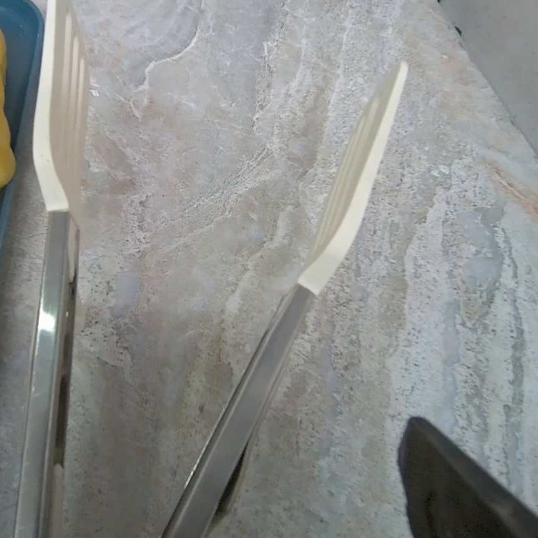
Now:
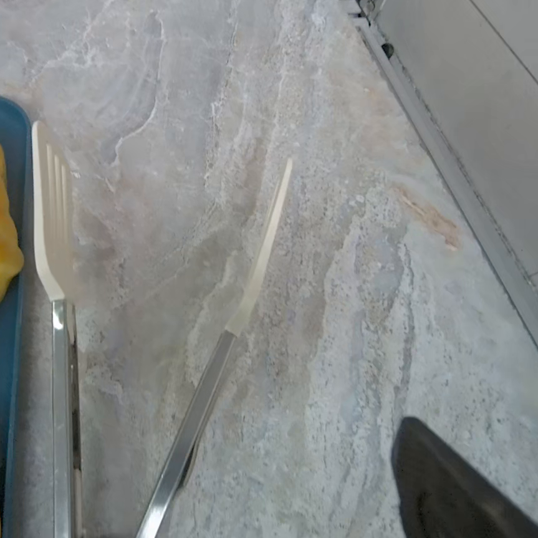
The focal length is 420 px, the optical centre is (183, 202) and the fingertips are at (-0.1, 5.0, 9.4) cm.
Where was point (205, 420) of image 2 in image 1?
[264, 407]
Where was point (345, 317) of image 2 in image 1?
[433, 306]
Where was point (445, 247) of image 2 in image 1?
out of view
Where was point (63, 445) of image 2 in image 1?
[40, 428]
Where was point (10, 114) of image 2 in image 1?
[21, 13]
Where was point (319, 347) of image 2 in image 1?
[401, 340]
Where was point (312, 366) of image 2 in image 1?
[392, 364]
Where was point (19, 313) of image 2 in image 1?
out of view
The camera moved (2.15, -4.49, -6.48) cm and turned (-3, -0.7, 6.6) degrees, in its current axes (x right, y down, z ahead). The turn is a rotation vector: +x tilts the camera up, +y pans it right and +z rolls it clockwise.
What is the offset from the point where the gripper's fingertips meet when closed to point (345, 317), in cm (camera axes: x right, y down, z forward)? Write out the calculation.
Match in image 1: (433, 306)
Lens distortion: small
Corrected for the turn = (433, 306) rotated by (3, 0.7, -6.6) degrees = (447, 254)
Shift in x = 447 − 345 = 102 px
Pixels from centre = 447 − 183 = 264 px
Depth = (focal length × move right − pixels from centre × move ahead) / shift = (420 × 2.15 − 264 × (-6.48)) / 102 = (903 − (-1710.72)) / 102 = 2613.72 / 102 = 25.6 cm
Right of the camera ≈ 9.9 cm
Down from the camera ≈ 6.5 cm
Offset = (right, down, depth) − fingertips = (9.9, 6.5, 25.6) − (-0.1, 5.0, 9.4) = (10.0, 1.5, 16.2) cm
Between the fingers? no
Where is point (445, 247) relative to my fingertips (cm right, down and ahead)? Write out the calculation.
Match in image 1: out of view, so can't triangulate
Depth by eye ≈ 28.5 cm
Right of the camera ≈ 17.8 cm
Down from the camera ≈ 2.8 cm
Offset = (right, down, depth) − fingertips = (17.8, 2.8, 28.5) − (-0.1, 5.0, 9.4) = (17.9, -2.2, 19.1) cm
Between the fingers? no
